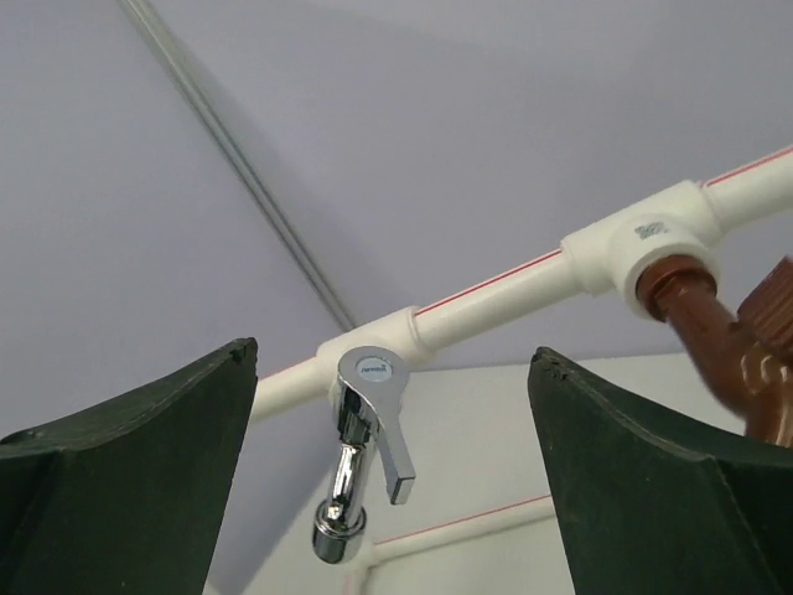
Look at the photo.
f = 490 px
If this photo were flipped left to right, would the chrome faucet seen at (373, 377) appear to the left or right of the brown faucet seen at (741, 353)?
Answer:
right
From which side should air be blown at the brown faucet seen at (741, 353) to move it away from the photo's middle, right or left?
Answer:
left
